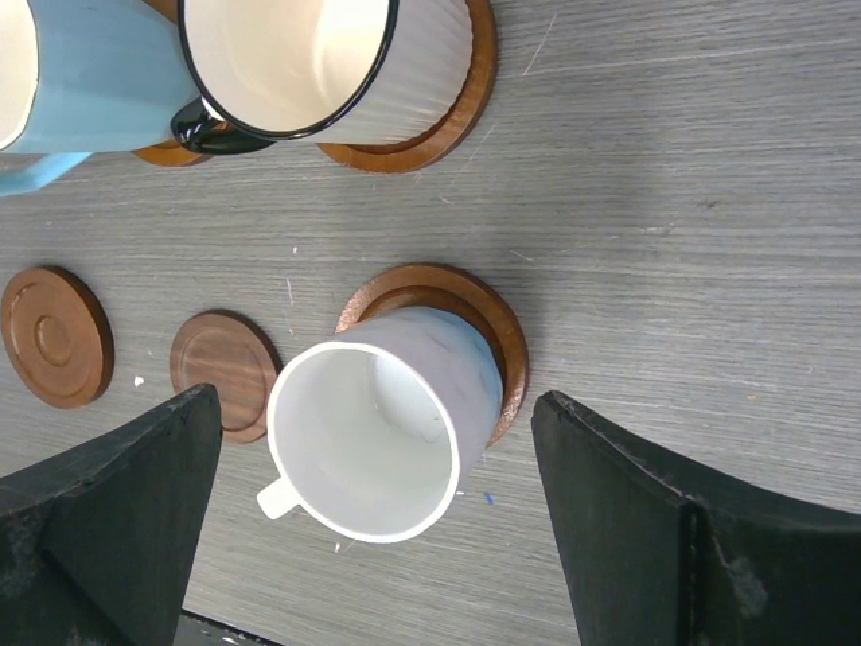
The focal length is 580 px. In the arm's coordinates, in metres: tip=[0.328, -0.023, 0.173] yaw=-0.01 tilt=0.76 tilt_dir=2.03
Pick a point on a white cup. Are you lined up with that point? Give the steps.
White cup: pixel (384, 404)
Where the gripper would land if lowered straight down: (502, 306)
Error right in the picture ~ -0.062 m
Error up in the picture ~ -0.060 m
Picture right, in the arm's axes = (cos(yaw), sin(yaw)) = (cos(-0.01), sin(-0.01)) = (1.000, -0.010)
Picture up, in the arm's axes = (-sin(yaw), cos(yaw)) = (0.010, 1.000)
Move = error right * picture right + error up * picture up = -0.062 * (1.000, -0.010) + (-0.060) * (0.010, 1.000) = (-0.063, -0.059) m
Goal = tip + move = (0.328, -0.023) + (-0.063, -0.059) = (0.265, -0.082) m
Length of the move = sqrt((-0.063)**2 + (-0.059)**2) = 0.086 m
Lined up (within 0.02 m)? 0.086 >= 0.02, so no
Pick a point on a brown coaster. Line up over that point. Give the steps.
Brown coaster: pixel (55, 323)
Where the gripper would land if lowered straight down: (502, 306)
Error right in the picture ~ -0.333 m
Error up in the picture ~ -0.037 m
Picture right, in the arm's axes = (cos(yaw), sin(yaw)) = (cos(-0.01), sin(-0.01)) = (1.000, -0.010)
Picture up, in the arm's axes = (-sin(yaw), cos(yaw)) = (0.010, 1.000)
Move = error right * picture right + error up * picture up = -0.333 * (1.000, -0.010) + (-0.037) * (0.010, 1.000) = (-0.333, -0.034) m
Goal = tip + move = (0.328, -0.023) + (-0.333, -0.034) = (-0.005, -0.057) m
Length of the move = sqrt((-0.333)**2 + (-0.034)**2) = 0.335 m
Already lined up (within 0.02 m)? 0.335 >= 0.02, so no
